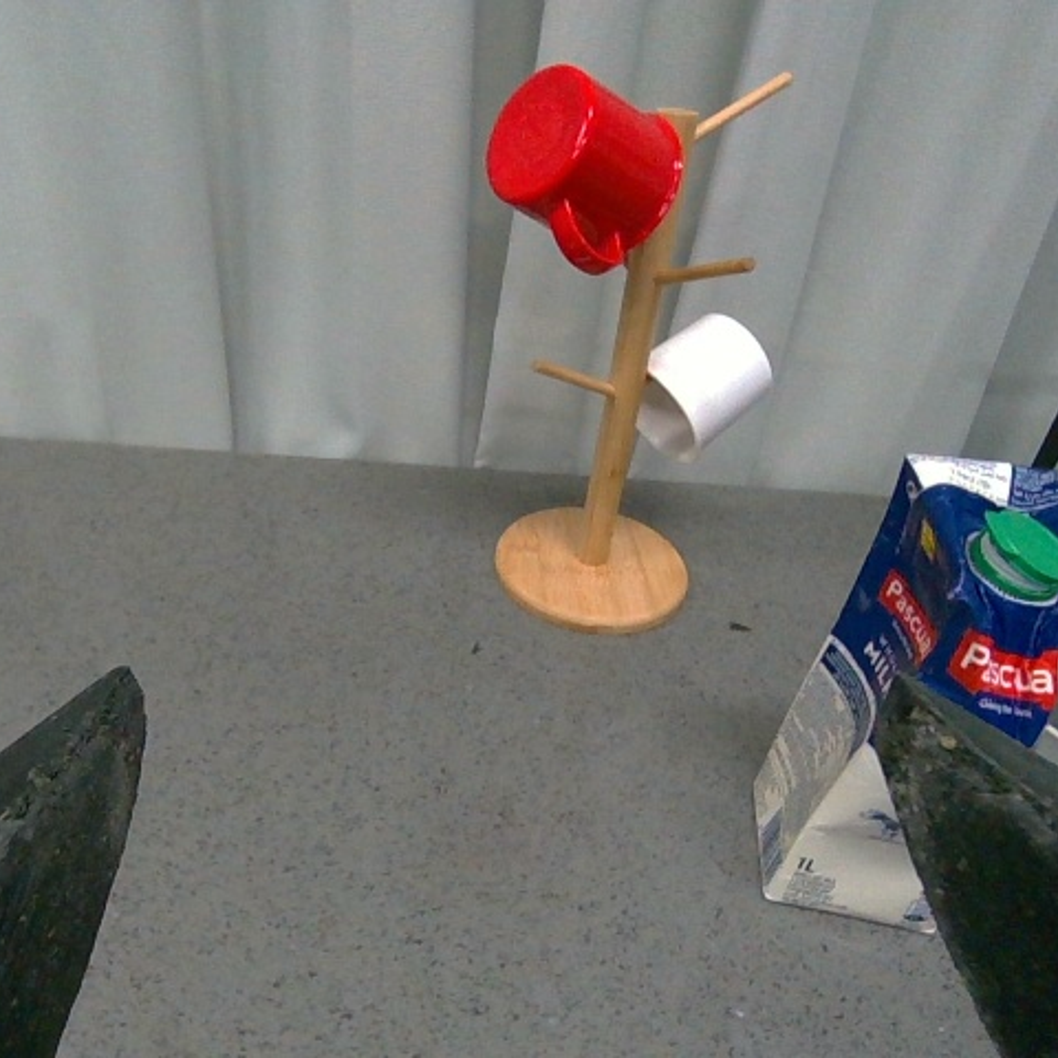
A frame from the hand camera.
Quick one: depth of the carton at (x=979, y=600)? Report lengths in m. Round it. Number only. 0.29
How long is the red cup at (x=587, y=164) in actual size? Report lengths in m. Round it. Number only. 0.09
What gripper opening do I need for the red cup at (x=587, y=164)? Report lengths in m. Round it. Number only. 0.07
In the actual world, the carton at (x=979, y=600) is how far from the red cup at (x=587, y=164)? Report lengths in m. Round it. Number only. 0.24
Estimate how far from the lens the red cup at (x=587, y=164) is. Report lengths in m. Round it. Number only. 0.39
